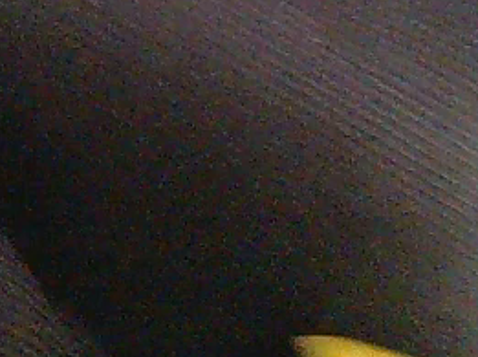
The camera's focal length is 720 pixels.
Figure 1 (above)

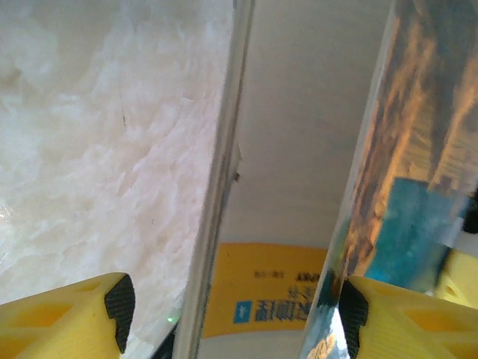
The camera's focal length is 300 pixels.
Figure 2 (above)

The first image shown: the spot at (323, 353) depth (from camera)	90 mm
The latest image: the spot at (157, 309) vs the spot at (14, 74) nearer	the spot at (14, 74)
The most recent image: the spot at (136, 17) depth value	201 mm
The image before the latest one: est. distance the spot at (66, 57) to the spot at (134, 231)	26 mm
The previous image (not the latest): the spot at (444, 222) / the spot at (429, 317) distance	13 mm
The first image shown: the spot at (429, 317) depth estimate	108 mm
